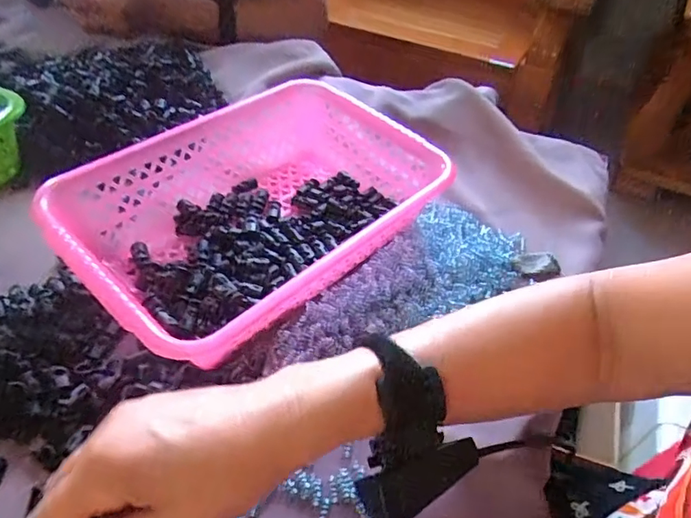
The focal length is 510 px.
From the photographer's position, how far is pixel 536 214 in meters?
0.537

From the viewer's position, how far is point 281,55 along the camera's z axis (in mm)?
771

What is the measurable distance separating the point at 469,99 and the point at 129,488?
55.3cm

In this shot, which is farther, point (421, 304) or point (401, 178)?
point (401, 178)

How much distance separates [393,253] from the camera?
1.511 ft

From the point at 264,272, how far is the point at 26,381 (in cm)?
18.7

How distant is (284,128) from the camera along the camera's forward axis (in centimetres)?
55.6

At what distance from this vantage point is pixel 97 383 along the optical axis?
377mm

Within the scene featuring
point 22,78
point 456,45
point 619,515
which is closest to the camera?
point 619,515

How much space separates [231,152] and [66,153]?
0.589 feet

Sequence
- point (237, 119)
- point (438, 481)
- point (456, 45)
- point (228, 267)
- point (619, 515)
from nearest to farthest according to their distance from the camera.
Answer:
point (438, 481)
point (619, 515)
point (228, 267)
point (237, 119)
point (456, 45)

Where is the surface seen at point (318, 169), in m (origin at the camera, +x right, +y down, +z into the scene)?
(-0.029, -0.099, 0.575)

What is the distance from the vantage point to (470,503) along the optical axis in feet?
1.059

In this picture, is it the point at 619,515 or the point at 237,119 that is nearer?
the point at 619,515

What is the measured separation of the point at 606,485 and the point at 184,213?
0.446 metres

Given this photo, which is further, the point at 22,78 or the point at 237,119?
the point at 22,78

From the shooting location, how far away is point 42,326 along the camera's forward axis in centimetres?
41.7

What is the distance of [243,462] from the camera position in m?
0.243

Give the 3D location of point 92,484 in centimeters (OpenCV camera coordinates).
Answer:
(-10.8, 9.7, 22.8)

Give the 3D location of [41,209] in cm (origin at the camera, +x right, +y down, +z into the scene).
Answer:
(-22.6, -3.7, 40.0)

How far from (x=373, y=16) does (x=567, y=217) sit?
131.7 centimetres

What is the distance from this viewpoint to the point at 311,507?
33.0 cm

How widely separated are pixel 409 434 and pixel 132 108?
1.637ft
